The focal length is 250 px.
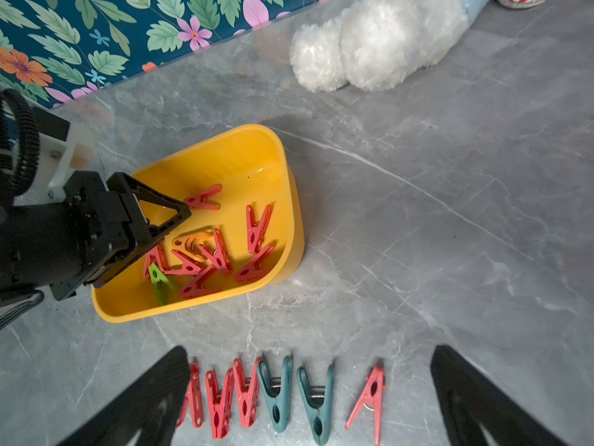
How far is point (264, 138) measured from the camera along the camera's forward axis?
27.0cm

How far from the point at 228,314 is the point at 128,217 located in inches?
5.97

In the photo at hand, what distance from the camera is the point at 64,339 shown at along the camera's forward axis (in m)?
0.375

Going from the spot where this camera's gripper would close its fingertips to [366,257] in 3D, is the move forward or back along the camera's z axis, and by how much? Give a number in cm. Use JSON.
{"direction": "forward", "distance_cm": 15.8}

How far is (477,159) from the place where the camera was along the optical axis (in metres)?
0.241

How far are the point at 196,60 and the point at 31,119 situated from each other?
350 millimetres

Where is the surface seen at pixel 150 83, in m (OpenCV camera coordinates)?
(-0.278, -0.248, 0.476)

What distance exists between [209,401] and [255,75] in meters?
0.401

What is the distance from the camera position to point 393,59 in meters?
0.184

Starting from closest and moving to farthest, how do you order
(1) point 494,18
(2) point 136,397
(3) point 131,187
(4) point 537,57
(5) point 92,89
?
(2) point 136,397 < (3) point 131,187 < (4) point 537,57 < (1) point 494,18 < (5) point 92,89

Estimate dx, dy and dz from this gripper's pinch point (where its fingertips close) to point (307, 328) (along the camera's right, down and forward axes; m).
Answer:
(0.008, 0.052, 0.161)

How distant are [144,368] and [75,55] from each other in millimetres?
548

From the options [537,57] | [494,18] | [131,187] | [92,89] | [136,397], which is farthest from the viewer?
[92,89]

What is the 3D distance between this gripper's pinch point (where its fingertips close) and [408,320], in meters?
0.169

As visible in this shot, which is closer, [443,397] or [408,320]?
[443,397]

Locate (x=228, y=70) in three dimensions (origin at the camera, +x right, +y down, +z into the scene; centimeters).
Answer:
(-11.2, -23.4, 40.7)

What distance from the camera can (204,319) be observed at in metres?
0.302

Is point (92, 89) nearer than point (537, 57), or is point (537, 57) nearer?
point (537, 57)

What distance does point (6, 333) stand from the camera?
1.394ft

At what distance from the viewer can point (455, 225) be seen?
0.768 ft

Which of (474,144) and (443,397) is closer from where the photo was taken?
(443,397)

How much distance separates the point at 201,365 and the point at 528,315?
0.318 m

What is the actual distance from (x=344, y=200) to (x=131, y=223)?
20.0cm

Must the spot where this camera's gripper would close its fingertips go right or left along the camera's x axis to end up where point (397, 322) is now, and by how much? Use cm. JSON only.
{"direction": "right", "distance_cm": 9.0}

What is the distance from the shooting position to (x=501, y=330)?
0.665 ft

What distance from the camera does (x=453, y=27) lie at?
0.220 meters

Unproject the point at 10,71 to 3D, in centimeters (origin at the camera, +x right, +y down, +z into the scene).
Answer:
(-57.7, -28.4, 51.0)
